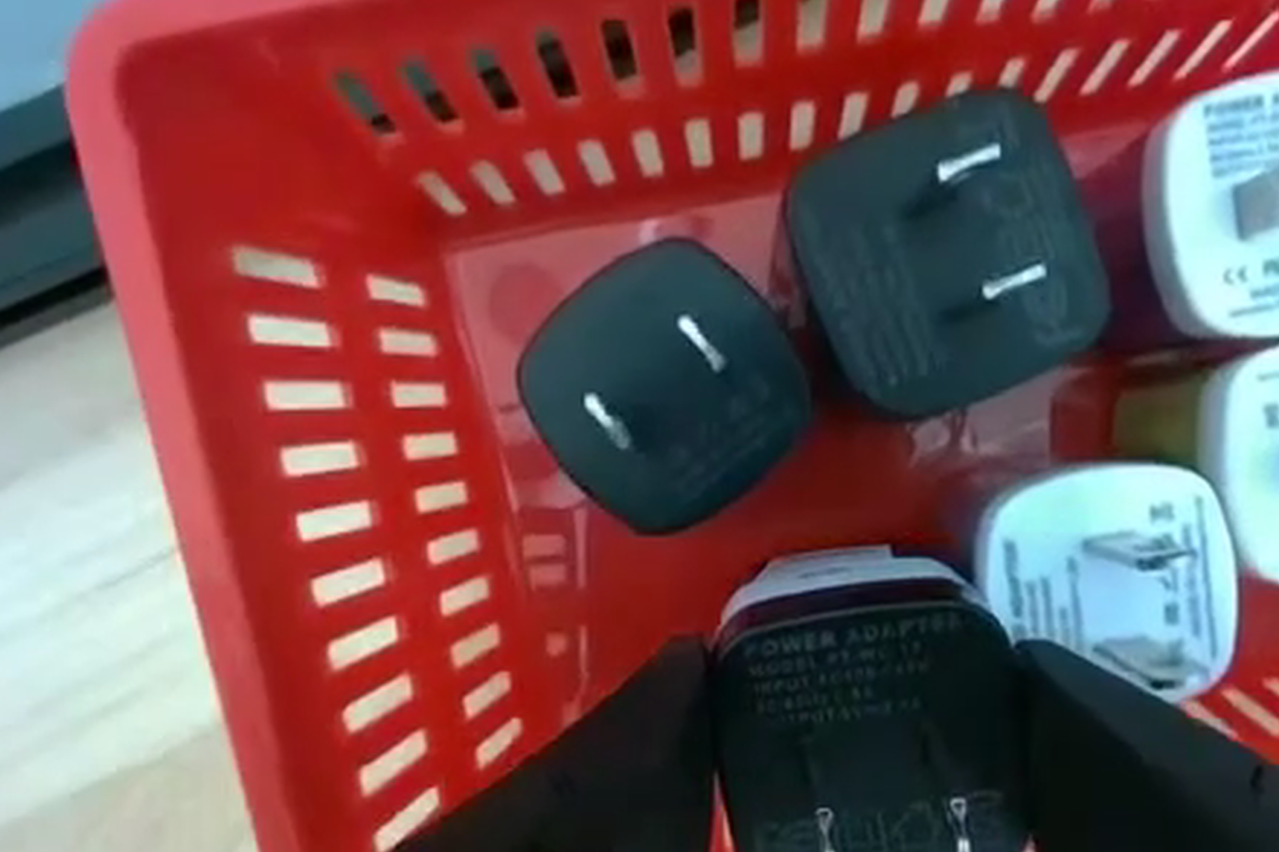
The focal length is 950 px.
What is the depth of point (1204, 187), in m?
0.103
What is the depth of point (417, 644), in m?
0.114
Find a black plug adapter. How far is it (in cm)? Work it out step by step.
Pixel: (661, 379)
Opposite edges: (579, 288), (751, 485)
Size in pixels = √((751 − 579)² + (485 − 288)²) = 262 px
Physical size ≈ 2.9 cm
Depth = focal length × physical size ÷ size in pixels = 950 × 2.9 ÷ 262 = 10.5 cm
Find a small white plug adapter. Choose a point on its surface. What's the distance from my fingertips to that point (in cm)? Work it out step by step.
Where the fingertips would meet: at (862, 672), depth ≈ 11.0 cm
Small white plug adapter: at (1106, 571), depth ≈ 10.6 cm
Forward = object depth − fingertip depth = 10.6 − 11.0 = -0.4 cm
Right of the fingertips ≈ 2.7 cm
Down from the fingertips ≈ -1.2 cm
Distance = √(forward² + right² + down²) = √((-0.4)² + 2.7² + (-1.2)²) = 3.0 cm
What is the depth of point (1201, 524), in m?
0.105
